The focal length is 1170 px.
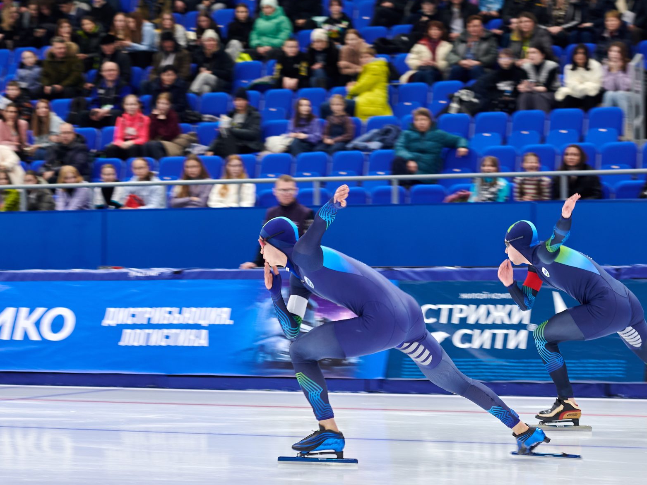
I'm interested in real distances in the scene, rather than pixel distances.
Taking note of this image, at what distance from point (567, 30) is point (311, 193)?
4064mm

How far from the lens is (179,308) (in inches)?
440

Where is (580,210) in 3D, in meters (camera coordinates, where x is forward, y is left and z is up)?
(11.71, -2.56, 0.32)

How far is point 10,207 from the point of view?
14039mm

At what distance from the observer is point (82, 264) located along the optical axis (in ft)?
44.3

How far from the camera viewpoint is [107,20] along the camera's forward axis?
17515 mm

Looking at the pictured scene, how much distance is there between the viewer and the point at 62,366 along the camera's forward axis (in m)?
11.4

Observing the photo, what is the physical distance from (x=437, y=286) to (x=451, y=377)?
4267mm

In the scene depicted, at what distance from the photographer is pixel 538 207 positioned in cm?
1170

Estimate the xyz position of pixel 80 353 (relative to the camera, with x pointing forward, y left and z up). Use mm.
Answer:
(11416, 2379, -1082)

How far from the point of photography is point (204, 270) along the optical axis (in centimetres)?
1116

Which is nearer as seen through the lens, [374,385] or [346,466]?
[346,466]

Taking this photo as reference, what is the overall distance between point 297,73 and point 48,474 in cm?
1030

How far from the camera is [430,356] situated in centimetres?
658

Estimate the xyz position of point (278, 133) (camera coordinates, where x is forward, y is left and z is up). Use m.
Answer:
(14.74, 0.56, 1.38)

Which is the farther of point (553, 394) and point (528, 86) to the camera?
point (528, 86)

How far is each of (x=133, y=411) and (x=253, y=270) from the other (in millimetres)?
2302

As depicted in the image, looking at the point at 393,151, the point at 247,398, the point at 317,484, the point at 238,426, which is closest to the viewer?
the point at 317,484

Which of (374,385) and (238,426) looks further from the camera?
(374,385)

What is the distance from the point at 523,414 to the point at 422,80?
274 inches

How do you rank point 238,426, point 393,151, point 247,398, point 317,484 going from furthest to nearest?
point 393,151 → point 247,398 → point 238,426 → point 317,484

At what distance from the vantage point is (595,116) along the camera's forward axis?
43.1 ft

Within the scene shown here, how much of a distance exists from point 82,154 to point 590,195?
20.8 feet
